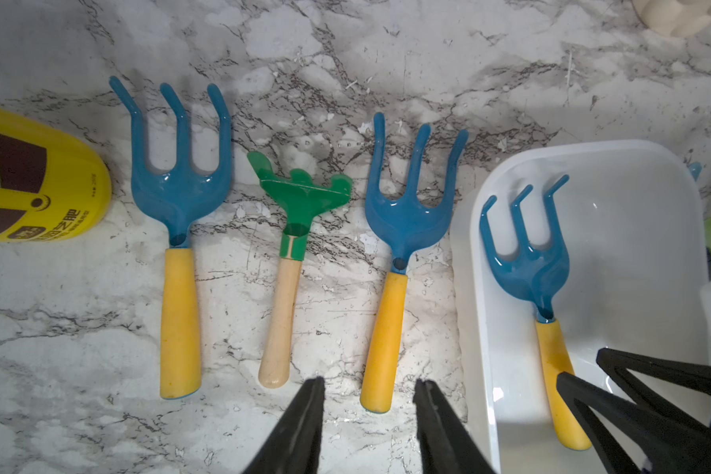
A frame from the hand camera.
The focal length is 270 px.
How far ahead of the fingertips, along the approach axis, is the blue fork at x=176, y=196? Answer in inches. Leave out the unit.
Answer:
5.2
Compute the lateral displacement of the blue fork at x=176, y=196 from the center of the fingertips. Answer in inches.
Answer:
left: 5.7
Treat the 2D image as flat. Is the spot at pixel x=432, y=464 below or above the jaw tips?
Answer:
below
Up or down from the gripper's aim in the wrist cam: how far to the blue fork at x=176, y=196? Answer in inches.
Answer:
up: 1.0
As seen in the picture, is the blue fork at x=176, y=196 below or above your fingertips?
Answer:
above
